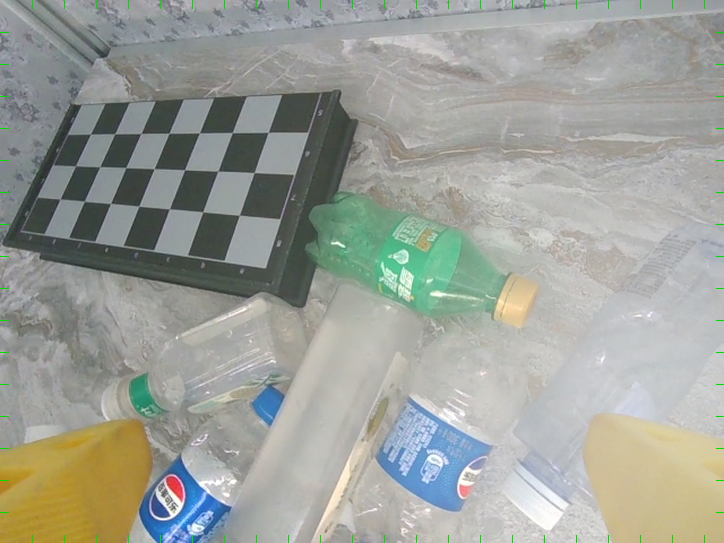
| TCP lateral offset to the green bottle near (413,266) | right 3.0 cm |
